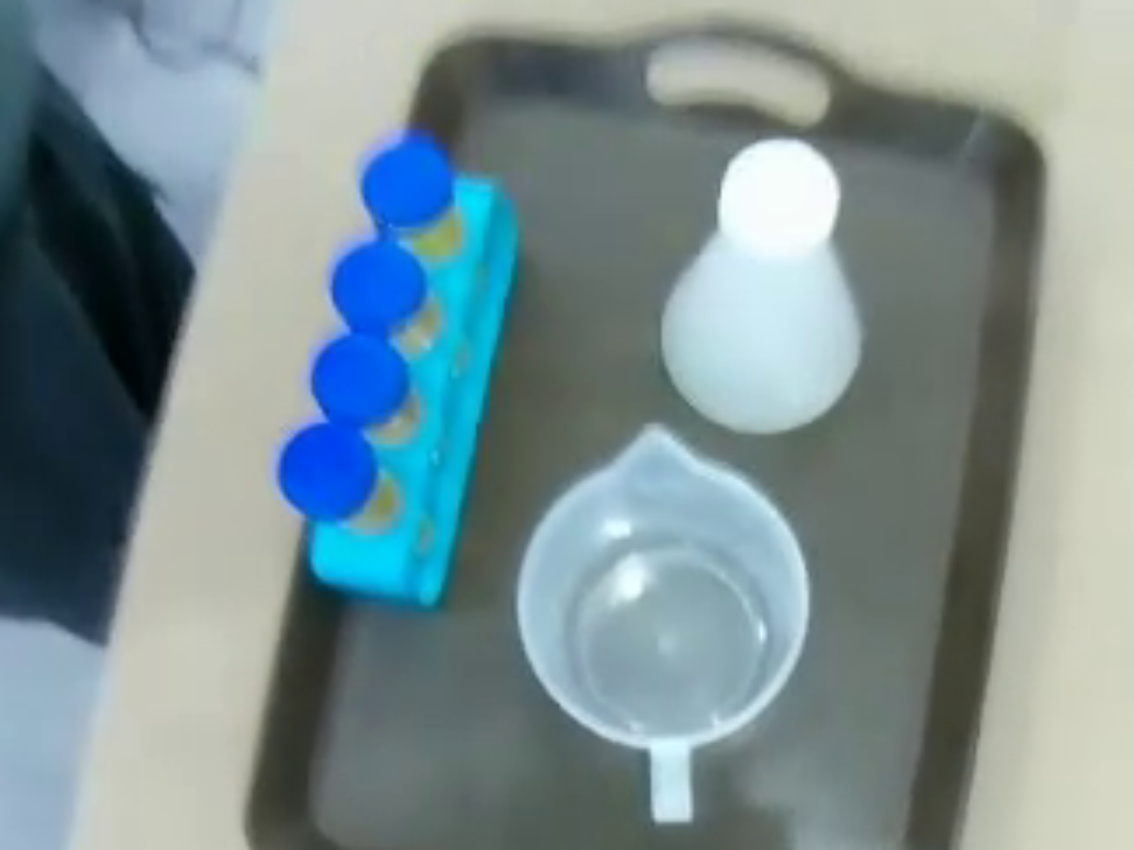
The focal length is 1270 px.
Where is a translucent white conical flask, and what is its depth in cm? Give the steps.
Pixel: (761, 320)
Opposite edges: (677, 286), (848, 286)
Span in the image = 848 - 677 = 171 px
Physical span ~ 6.5 cm
Depth = focal length * physical span / span in the image = 1270 * 6.5 / 171 = 48.3 cm
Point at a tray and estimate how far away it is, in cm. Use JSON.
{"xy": [428, 785], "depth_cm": 53.2}
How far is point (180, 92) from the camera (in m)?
1.623
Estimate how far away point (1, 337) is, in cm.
63.7
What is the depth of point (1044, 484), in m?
0.521
